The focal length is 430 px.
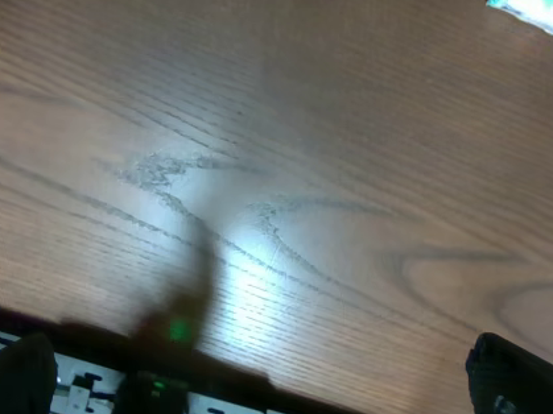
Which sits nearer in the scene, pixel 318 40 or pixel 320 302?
pixel 318 40

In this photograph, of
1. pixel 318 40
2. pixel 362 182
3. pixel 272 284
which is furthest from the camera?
pixel 272 284

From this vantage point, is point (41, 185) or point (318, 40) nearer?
point (318, 40)

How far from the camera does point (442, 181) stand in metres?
0.325

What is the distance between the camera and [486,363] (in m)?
0.086

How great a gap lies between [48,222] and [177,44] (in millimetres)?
178

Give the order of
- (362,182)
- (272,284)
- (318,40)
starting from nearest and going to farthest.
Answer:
(318,40), (362,182), (272,284)

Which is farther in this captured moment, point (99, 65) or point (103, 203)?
point (103, 203)

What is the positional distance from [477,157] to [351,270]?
128 mm

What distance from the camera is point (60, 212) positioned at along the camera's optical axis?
0.335m

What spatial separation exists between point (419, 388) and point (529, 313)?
11.9cm

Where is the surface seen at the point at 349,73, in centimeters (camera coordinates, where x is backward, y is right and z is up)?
(-29.5, 4.9, 9.2)

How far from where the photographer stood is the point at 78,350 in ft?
1.220

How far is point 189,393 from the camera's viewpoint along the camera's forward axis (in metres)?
0.375

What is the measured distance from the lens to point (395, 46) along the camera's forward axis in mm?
289

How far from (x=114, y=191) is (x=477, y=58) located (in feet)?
0.911

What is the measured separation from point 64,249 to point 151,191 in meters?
0.095

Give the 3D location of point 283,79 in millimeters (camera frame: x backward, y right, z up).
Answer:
(-297, 4, 88)

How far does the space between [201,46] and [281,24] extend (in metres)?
0.056

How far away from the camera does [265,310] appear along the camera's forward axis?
0.370m

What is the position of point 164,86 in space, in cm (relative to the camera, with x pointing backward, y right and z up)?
(-29.8, -7.9, 8.5)

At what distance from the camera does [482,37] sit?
28.7 centimetres

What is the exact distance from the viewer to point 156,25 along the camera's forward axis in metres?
0.283
